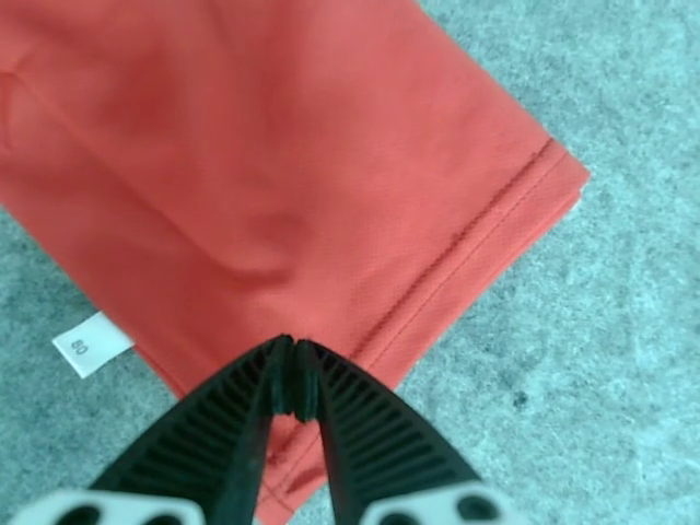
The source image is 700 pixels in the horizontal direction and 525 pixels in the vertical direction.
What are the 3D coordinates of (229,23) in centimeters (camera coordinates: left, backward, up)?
(3.6, -15.6, 7.3)

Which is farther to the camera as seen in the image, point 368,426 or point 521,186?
point 521,186

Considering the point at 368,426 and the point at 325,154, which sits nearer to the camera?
the point at 368,426

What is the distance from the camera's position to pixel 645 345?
0.610 ft

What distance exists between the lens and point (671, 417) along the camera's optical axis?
0.185m

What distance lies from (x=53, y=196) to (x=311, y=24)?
95mm

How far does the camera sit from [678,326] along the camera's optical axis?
0.187 metres

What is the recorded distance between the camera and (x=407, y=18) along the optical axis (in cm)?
15.8

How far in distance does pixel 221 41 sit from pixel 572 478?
194mm

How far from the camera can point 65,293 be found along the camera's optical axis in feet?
0.556

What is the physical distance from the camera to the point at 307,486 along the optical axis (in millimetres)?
154

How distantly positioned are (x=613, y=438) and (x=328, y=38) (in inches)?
6.79

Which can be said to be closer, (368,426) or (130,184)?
(368,426)

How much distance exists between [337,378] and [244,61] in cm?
10.4

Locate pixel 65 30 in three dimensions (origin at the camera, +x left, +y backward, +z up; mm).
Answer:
(86, -155, 70)

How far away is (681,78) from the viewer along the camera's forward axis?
0.192 m

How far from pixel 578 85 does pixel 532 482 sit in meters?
0.148

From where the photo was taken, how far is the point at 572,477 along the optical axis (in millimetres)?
182

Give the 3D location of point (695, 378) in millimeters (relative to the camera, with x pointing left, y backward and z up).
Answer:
(-133, -187, -46)

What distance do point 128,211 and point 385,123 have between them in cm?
8.5

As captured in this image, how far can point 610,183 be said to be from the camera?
0.188 m
